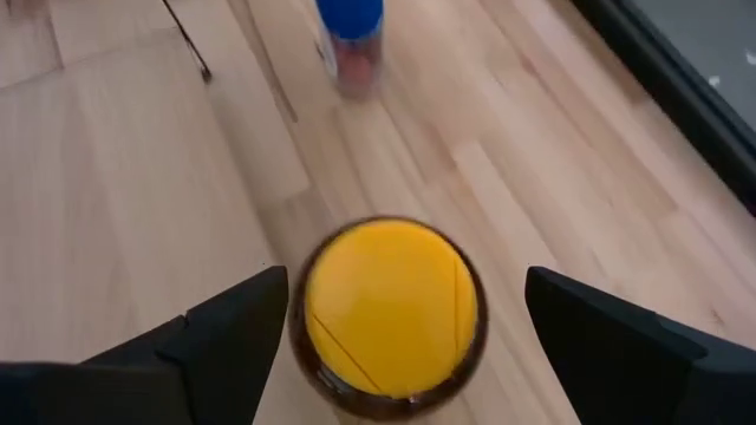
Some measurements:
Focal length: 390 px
Is the gripper more to the left than the blue cap at pixel <350, 17> is? Return a boolean. False
From the tips of the fingers, how far forward along the approach axis is the blue cap at pixel <350, 17> (centimeters)? No need to be exact. 14 cm from the fingertips.
Give me the fingertip distance to the round yellow cap at pixel <390, 296>. [centimeters] No need to be exact. About 1 cm.
up or down, gripper frame, gripper line to the blue cap at pixel <350, 17>, how far
[centimeters] No need to be exact. The blue cap at pixel <350, 17> is 8 cm up.
